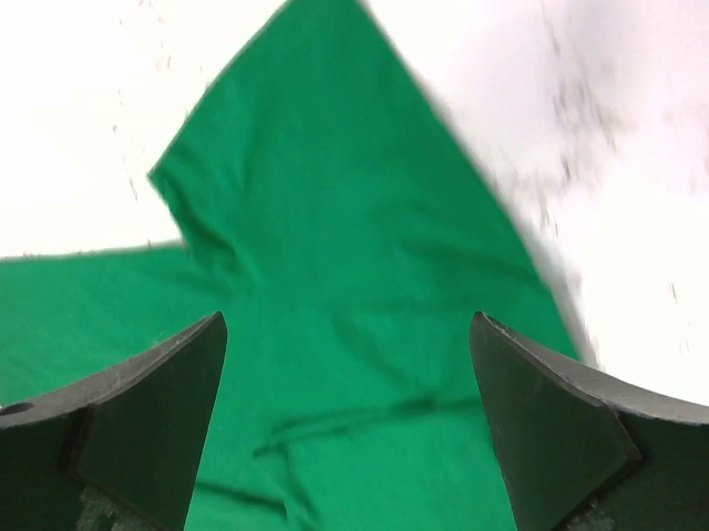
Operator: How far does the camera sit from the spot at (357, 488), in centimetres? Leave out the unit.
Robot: 28.5
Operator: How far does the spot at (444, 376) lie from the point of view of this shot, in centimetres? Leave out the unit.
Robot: 23.5
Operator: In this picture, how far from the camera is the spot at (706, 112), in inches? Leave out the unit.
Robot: 6.4
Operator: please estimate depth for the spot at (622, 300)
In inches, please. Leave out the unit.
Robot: 7.6
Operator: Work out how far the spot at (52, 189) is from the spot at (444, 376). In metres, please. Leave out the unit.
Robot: 0.326
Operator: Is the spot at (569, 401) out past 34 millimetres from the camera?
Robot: Yes
